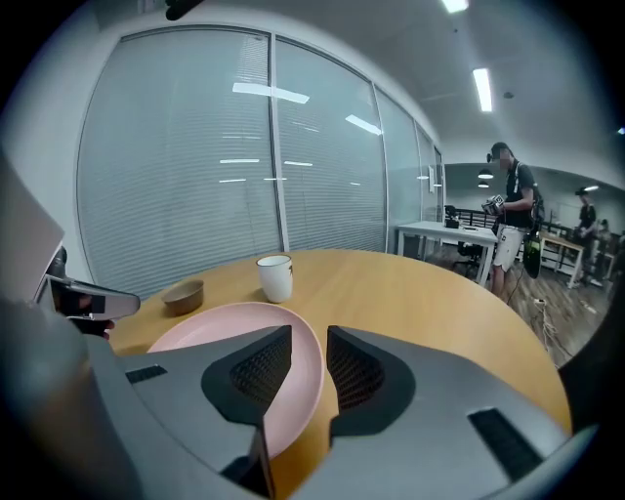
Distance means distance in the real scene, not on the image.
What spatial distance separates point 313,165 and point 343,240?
1.898 feet

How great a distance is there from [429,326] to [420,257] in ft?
8.10

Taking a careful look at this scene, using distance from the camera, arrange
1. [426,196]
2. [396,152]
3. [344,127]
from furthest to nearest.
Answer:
[426,196], [396,152], [344,127]

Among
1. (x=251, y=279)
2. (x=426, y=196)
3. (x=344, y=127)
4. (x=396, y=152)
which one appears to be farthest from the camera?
(x=426, y=196)

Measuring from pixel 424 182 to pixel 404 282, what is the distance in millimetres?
2493

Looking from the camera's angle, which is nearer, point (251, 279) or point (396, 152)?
point (251, 279)

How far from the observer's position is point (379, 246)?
1.40 meters

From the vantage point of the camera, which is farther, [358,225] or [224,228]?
[358,225]

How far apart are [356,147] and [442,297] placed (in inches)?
47.64

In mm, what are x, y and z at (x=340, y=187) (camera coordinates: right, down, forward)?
(216, -472, 1003)

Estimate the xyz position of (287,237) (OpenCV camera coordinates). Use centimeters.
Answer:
(-13.1, -8.9, 83.7)

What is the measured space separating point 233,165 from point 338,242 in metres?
0.84

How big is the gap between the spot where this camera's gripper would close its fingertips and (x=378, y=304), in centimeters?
24.1

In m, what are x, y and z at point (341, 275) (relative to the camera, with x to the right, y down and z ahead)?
(0.095, 0.069, 0.443)

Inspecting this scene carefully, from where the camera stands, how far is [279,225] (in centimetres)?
81.7

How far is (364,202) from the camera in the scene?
3.828 feet

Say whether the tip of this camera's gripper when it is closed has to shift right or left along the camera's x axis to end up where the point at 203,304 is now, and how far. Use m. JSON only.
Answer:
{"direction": "left", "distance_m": 0.265}

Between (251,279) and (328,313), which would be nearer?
(328,313)

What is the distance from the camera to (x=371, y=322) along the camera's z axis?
23.7 centimetres

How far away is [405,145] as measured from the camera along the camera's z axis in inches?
55.81

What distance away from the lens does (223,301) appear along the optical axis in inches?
13.18

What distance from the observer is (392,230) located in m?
1.48

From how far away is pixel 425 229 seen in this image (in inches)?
49.32

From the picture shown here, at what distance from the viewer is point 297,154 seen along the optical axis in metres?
0.78

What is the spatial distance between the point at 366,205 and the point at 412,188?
1086 mm

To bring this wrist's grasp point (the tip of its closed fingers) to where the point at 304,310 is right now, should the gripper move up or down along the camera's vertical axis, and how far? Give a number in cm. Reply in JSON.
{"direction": "down", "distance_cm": 6.4}

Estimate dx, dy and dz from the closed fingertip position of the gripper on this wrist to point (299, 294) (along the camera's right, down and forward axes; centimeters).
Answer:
(-2.0, 4.8, 24.8)
